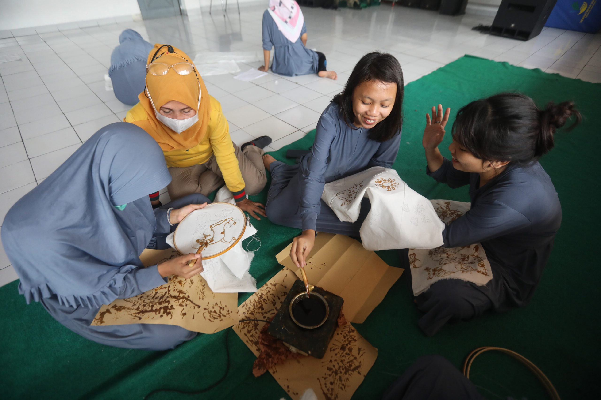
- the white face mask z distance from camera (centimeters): 115
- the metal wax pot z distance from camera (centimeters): 95
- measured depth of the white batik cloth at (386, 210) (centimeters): 107
